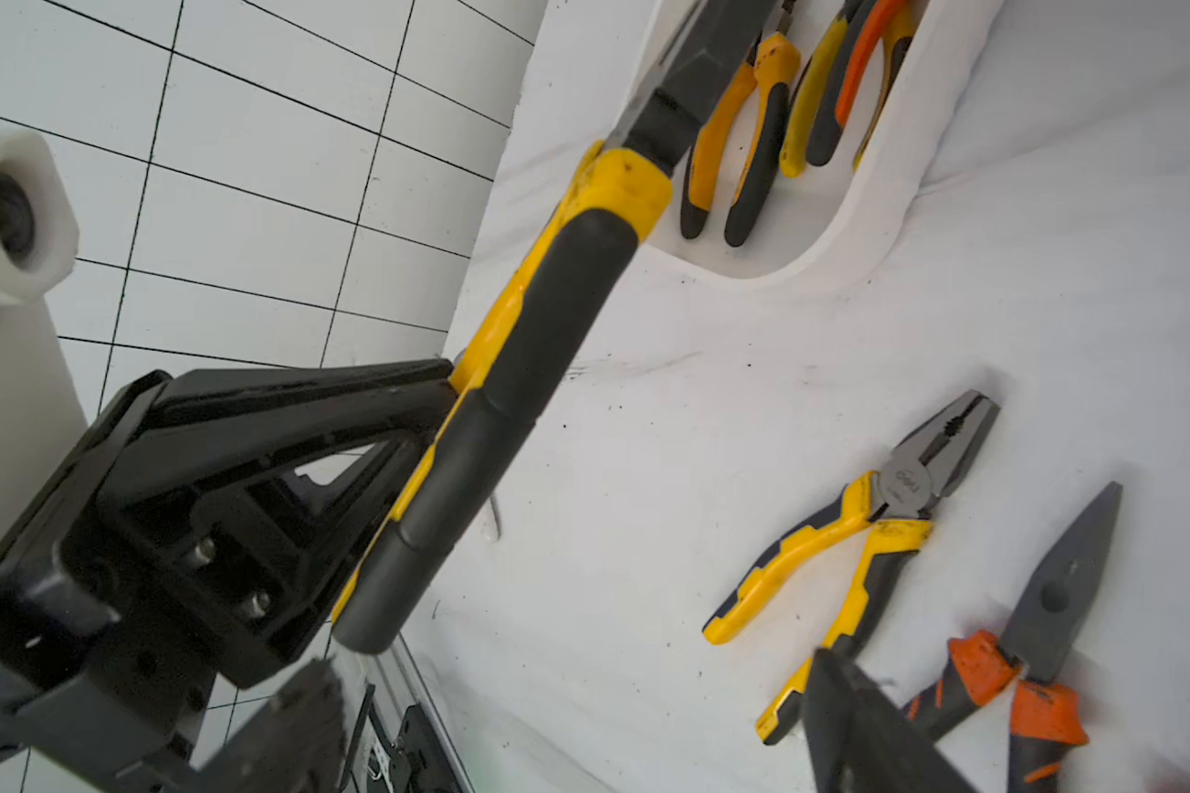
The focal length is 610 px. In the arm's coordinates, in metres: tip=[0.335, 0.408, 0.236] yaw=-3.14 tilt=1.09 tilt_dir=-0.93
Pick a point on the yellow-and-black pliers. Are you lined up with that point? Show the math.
Yellow-and-black pliers: at (885, 505)
Spot straight below the gripper: (1003, 624)
Gap right in the picture ≈ -0.036 m
Gap up in the picture ≈ 0.042 m
Picture right, in the arm's axes = (cos(yaw), sin(yaw)) = (cos(-3.14), sin(-3.14)) = (-1.000, -0.002)
Picture up, in the arm's axes = (-sin(yaw), cos(yaw)) = (0.002, -1.000)
Move = gap right * picture right + gap up * picture up = -0.036 * (-1.000, -0.002) + 0.042 * (0.002, -1.000) = (0.036, -0.042) m
Goal = tip + move = (0.335, 0.408) + (0.036, -0.042) = (0.371, 0.366) m
Length of the move = sqrt(0.036^2 + (-0.042)^2) = 0.055 m
Lined up (within 0.02 m)? 0.055 >= 0.02, so no
